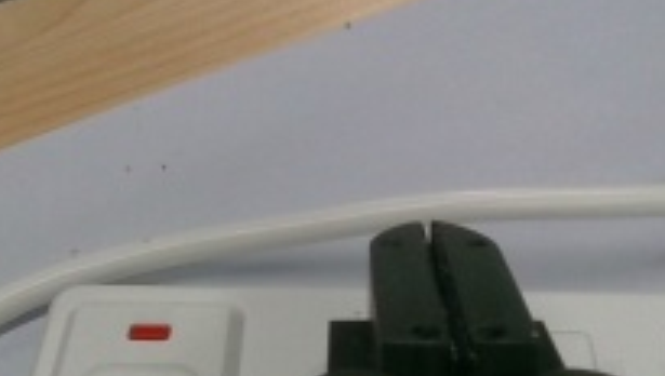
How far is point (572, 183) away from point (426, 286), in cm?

Around 9.8cm.

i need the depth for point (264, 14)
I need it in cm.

Depth: 25.3cm.

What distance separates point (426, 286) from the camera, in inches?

The camera is 3.4in from point (426, 286).

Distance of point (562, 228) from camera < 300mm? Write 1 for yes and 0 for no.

1

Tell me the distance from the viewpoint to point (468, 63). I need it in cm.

Looks like 20.1cm.

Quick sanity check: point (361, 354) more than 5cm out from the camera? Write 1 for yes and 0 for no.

1

